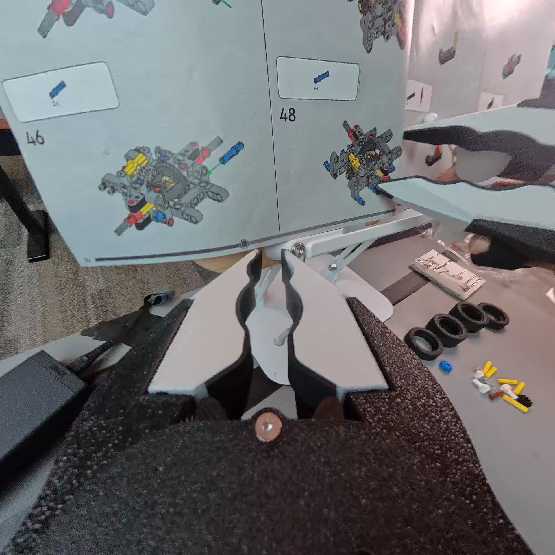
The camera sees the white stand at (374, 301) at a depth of 36 centimeters.
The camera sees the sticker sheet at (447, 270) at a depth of 43 centimeters.
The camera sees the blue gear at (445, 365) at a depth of 29 centimeters.
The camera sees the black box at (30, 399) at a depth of 19 centimeters.
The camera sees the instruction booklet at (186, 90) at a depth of 11 centimeters.
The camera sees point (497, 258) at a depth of 16 centimeters.
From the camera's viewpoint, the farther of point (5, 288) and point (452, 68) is point (5, 288).
